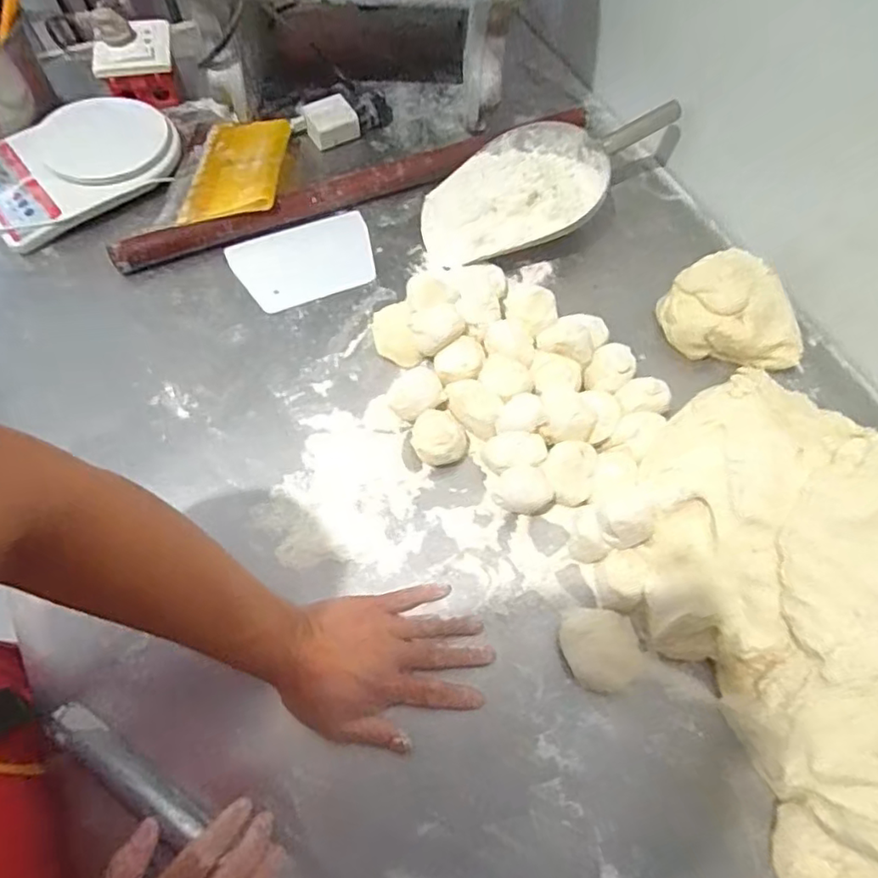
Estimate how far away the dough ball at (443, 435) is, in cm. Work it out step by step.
Endpoints: (409, 438), (468, 438)
Actual size ≈ 5.4 cm
Apparent size = 468 − 409 = 59 px
Focal length ≈ 590 px
Depth = focal length × actual size ÷ apparent size = 590 × 5.4 ÷ 59 = 54.0 cm
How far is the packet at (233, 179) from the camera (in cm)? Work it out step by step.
Endpoints: (176, 224), (288, 122)
Actual size ≈ 16.7 cm
Apparent size = √((288 − 176)² + (224 − 122)²) = 151 px
Depth = focal length × actual size ÷ apparent size = 590 × 16.7 ÷ 151 = 65.3 cm
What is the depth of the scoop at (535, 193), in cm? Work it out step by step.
Endpoints: (425, 198), (680, 117)
Actual size ≈ 29.6 cm
Apparent size = √((680 − 425)² + (198 − 117)²) = 268 px
Depth = focal length × actual size ÷ apparent size = 590 × 29.6 ÷ 268 = 65.2 cm
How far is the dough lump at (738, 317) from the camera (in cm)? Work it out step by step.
Endpoints: (654, 311), (794, 312)
Actual size ≈ 14.0 cm
Apparent size = √((794 − 654)² + (312 − 311)²) = 140 px
Depth = focal length × actual size ÷ apparent size = 590 × 14.0 ÷ 140 = 59.0 cm
